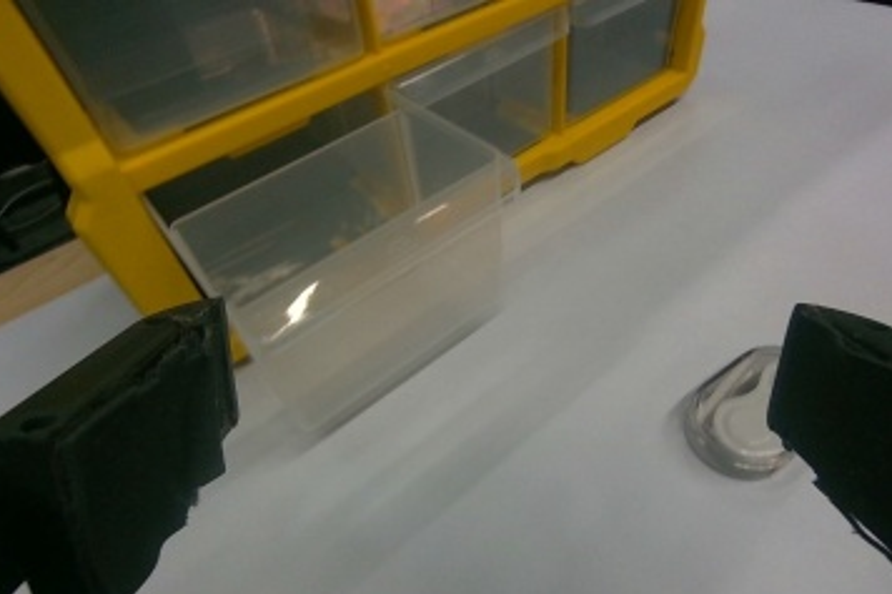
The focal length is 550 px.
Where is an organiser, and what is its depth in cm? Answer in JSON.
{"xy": [347, 251], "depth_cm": 18.2}
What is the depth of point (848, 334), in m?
0.074
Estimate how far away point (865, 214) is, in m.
0.311
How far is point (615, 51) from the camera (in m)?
0.355
